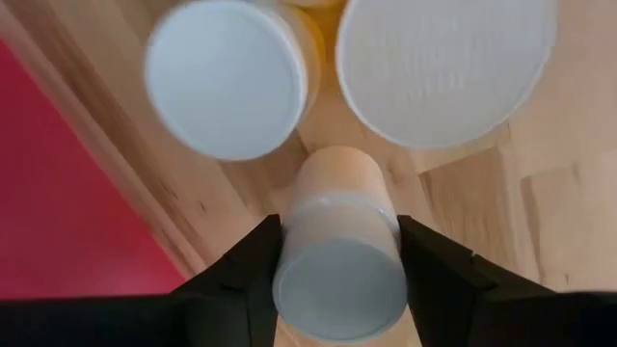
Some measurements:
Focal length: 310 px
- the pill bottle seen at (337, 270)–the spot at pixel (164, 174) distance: 0.121 m
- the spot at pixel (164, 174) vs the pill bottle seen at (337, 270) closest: The pill bottle seen at (337, 270)
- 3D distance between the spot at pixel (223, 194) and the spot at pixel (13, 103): 0.094 m
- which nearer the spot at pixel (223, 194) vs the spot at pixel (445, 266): The spot at pixel (445, 266)
